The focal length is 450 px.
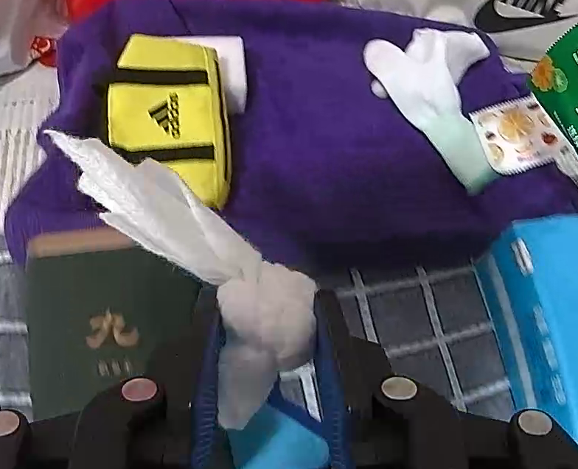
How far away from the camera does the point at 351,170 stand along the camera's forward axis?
0.971ft

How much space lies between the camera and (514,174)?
30.7 centimetres

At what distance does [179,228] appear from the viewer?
0.12 m

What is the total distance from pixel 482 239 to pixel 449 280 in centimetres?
3.5

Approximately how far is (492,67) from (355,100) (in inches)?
5.22

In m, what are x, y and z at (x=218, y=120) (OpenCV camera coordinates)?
(-0.041, -0.066, 0.254)

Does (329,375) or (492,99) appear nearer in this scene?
(329,375)

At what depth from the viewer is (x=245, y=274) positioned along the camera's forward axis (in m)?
0.13

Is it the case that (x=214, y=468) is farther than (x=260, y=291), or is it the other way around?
(x=214, y=468)

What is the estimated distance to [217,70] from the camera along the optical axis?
0.26 meters

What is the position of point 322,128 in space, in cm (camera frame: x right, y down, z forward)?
(2.4, -7.4, 31.0)

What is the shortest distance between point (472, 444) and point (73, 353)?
151 millimetres

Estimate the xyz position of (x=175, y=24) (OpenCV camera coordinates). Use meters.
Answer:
(-0.087, -0.160, 0.314)

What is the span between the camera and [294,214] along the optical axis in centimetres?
27.0

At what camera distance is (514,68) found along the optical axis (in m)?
0.40

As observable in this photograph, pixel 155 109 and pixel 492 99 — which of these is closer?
pixel 155 109

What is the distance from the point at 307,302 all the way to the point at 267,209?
0.505 feet

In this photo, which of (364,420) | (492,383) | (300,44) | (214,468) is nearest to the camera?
(364,420)

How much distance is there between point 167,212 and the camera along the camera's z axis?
120 millimetres

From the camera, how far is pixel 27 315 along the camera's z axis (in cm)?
16.8

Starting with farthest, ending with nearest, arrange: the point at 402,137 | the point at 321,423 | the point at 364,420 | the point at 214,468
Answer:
1. the point at 402,137
2. the point at 321,423
3. the point at 214,468
4. the point at 364,420

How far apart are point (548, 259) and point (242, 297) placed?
0.627ft

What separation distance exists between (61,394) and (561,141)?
348 millimetres
